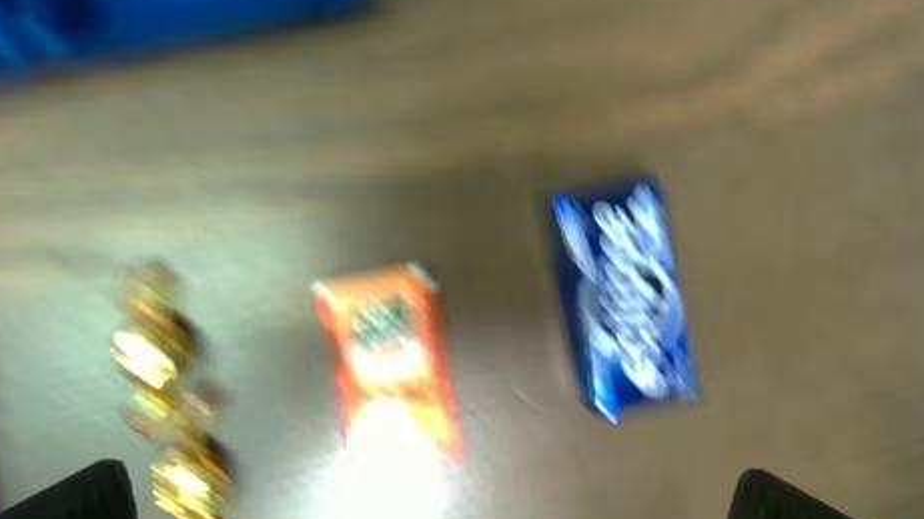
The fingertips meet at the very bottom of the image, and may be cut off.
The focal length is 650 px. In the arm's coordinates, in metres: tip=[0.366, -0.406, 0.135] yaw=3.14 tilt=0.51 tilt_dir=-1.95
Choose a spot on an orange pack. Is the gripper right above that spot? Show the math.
Orange pack: at (385, 357)
Spot straight below the gripper: (366, 379)
Offset right in the picture ~ 0.006 m
Offset up in the picture ~ 0.007 m
Picture right, in the arm's axes = (cos(yaw), sin(yaw)) = (cos(3.14), sin(3.14)) = (-1.000, 0.002)
Picture up, in the arm's axes = (-sin(yaw), cos(yaw)) = (-0.002, -1.000)
Move = offset right * picture right + offset up * picture up = 0.006 * (-1.000, 0.002) + 0.007 * (-0.002, -1.000) = (-0.006, -0.007) m
Target = tip + move = (0.366, -0.406) + (-0.006, -0.007) = (0.360, -0.413) m
Length of the move = sqrt((-0.006)**2 + (-0.007)**2) = 0.009 m
Lined up (within 0.02 m)? 0.009 < 0.02, so yes
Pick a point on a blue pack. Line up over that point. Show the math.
Blue pack: at (626, 297)
Spot straight below the gripper: (366, 379)
Offset right in the picture ~ 0.082 m
Offset up in the picture ~ 0.028 m
Picture right, in the arm's axes = (cos(yaw), sin(yaw)) = (cos(3.14), sin(3.14)) = (-1.000, 0.002)
Picture up, in the arm's axes = (-sin(yaw), cos(yaw)) = (-0.002, -1.000)
Move = offset right * picture right + offset up * picture up = 0.082 * (-1.000, 0.002) + 0.028 * (-0.002, -1.000) = (-0.082, -0.028) m
Target = tip + move = (0.366, -0.406) + (-0.082, -0.028) = (0.284, -0.434) m
Length of the move = sqrt((-0.082)**2 + (-0.028)**2) = 0.087 m
Lined up before the move (within 0.02 m)? 0.087 >= 0.02, so no
